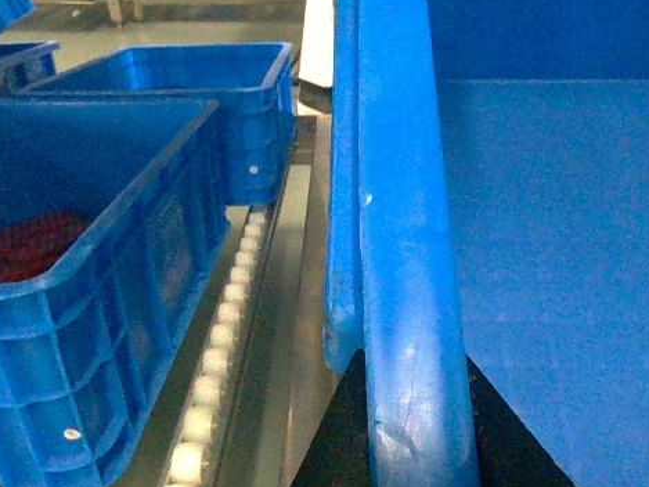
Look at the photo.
1. Tell me the distance from the camera to the spot at x=604, y=339.
A: 0.490 m
B: 0.175 m
C: 0.247 m
D: 0.347 m
C
2. How long would a straight line from the blue box at pixel x=40, y=298 to the spot at x=623, y=228 be?
A: 0.211 m
B: 0.426 m
C: 0.300 m
C
3. I'd like the distance from the camera to the blue box at pixel x=40, y=298.
A: 0.297 m
B: 0.199 m
A
4. Is the spot at x=413, y=162 or the spot at x=623, y=228 the nearer one?
A: the spot at x=623, y=228
B: the spot at x=413, y=162
B
5. Does the spot at x=498, y=31 lie beyond 0.18 m of the camera?
A: No
B: Yes
B
6. What is the true 3D distance from the spot at x=413, y=162 to the spot at x=252, y=109?
A: 4.160 m
B: 1.190 m
C: 2.225 m
D: 0.636 m
D
7. Depth ordering question: the spot at x=252, y=109 in front of the spot at x=116, y=433 relative to the camera?
A: Yes
B: No
B
8. Let me know the depth of the spot at x=255, y=111.
A: 0.709 m
B: 1.365 m
A
